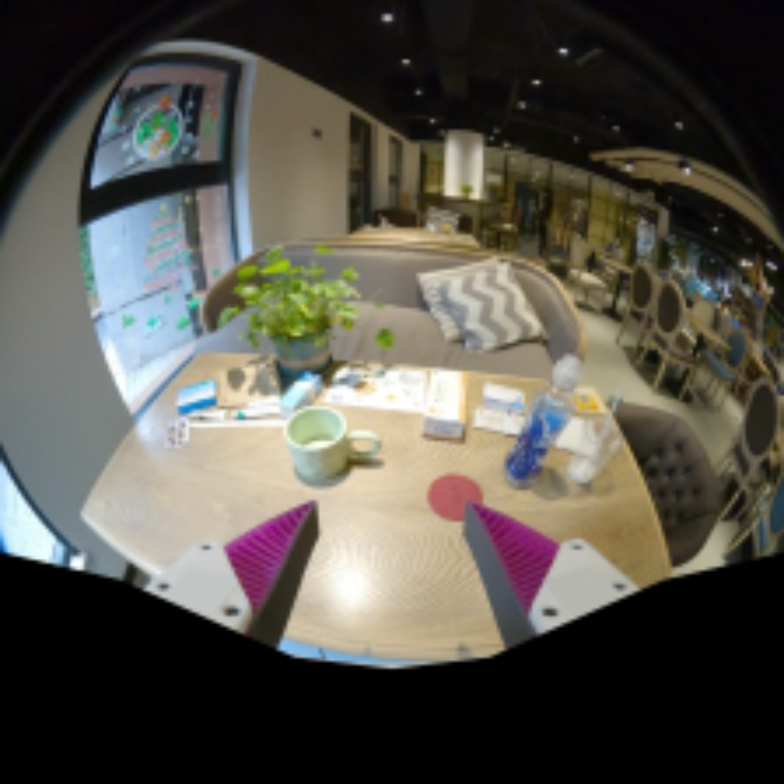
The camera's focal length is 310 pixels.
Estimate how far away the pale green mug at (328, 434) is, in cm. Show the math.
Actual span ≈ 11.9 cm
Opposite edges: (314, 407), (346, 469)
Span in pixels = √((346 − 314)² + (469 − 407)²) = 70 px
Distance = focal length × actual span / span in pixels = 310 × 11.9 / 70 = 52.7 cm
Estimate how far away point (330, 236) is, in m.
2.913
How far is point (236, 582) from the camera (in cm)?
7.0
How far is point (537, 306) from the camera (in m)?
1.366
